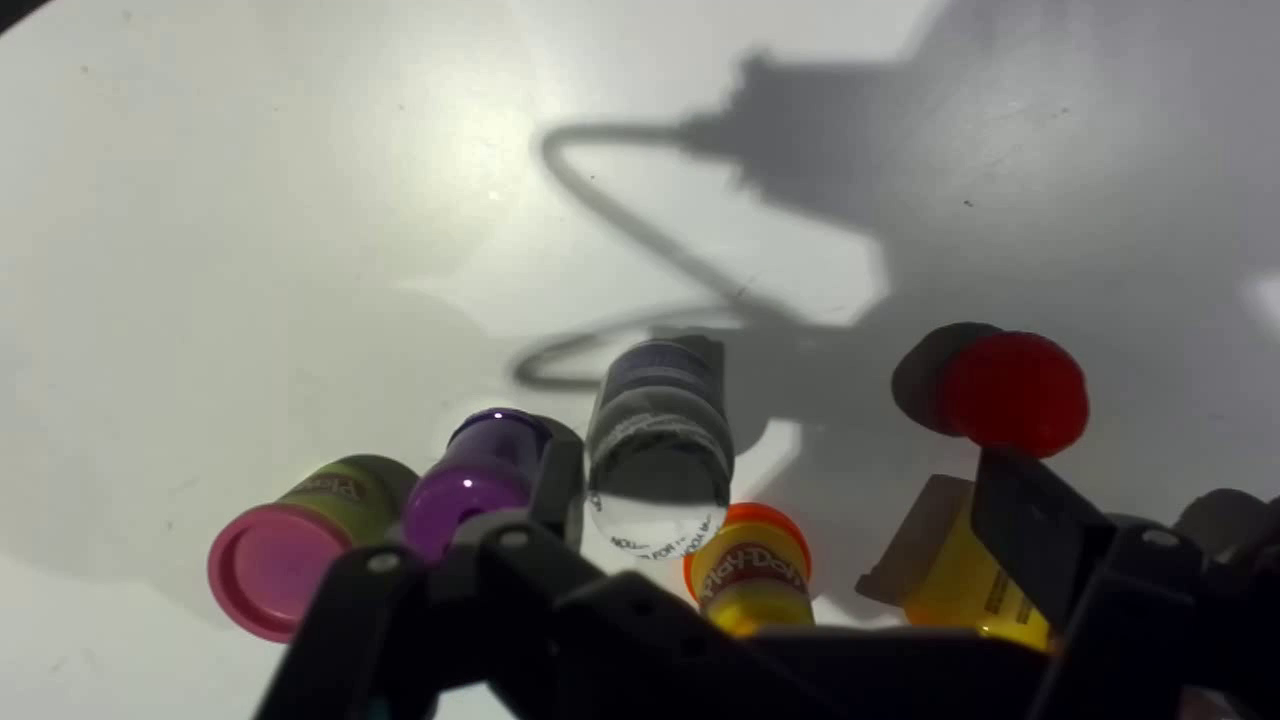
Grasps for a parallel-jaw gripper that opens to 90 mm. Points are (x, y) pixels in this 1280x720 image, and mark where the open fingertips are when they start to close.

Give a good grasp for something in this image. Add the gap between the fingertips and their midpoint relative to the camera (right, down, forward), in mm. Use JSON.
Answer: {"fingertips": [[936, 446], [1055, 307]], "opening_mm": 64, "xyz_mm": [127, 5, 265]}

